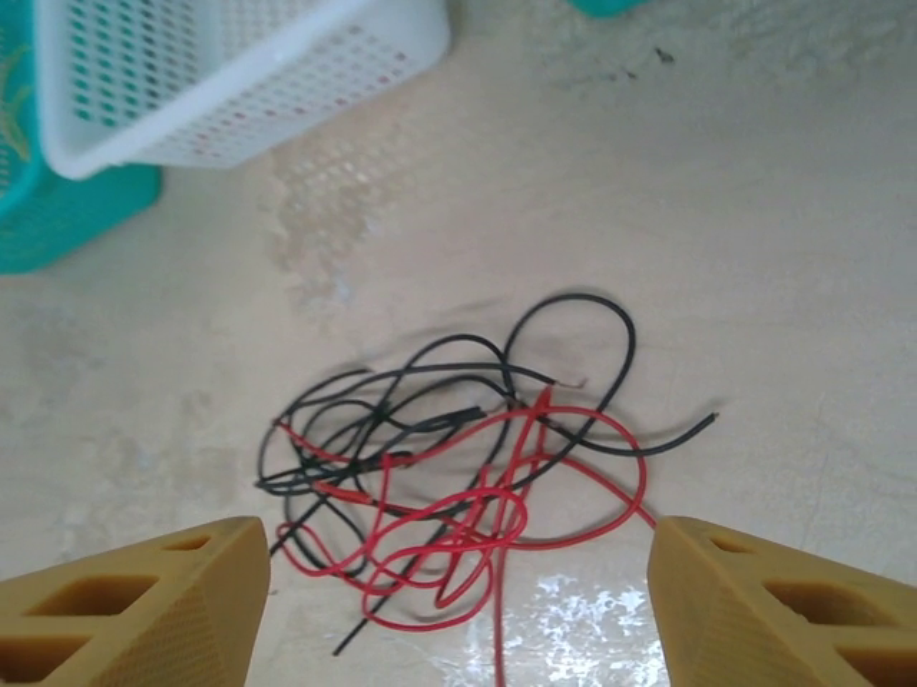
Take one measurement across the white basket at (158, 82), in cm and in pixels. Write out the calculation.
Real span: about 20.9 cm
Edge pixels: (37, 89), (387, 89)
Span in pixels = 387 - 37 = 350 px
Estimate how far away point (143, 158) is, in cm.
31.1
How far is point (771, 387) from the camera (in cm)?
23.7
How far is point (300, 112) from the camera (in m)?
0.33
